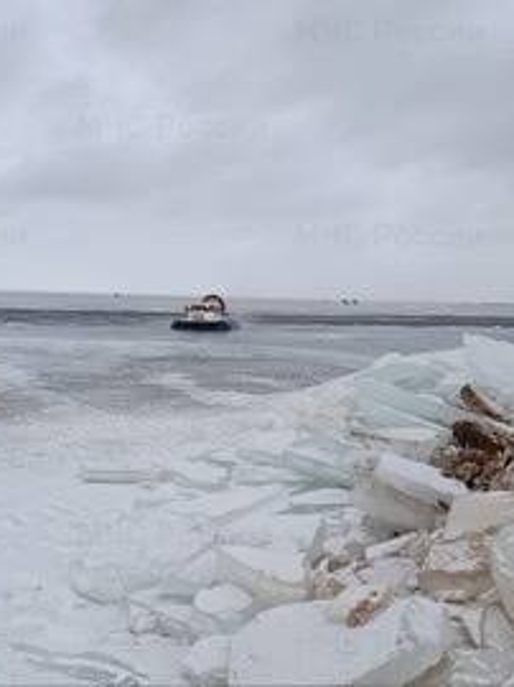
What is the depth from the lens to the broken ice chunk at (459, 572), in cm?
365.8
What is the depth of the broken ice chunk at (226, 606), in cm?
392.8
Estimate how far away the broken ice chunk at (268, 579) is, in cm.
402.5
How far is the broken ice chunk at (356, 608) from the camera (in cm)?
350.4
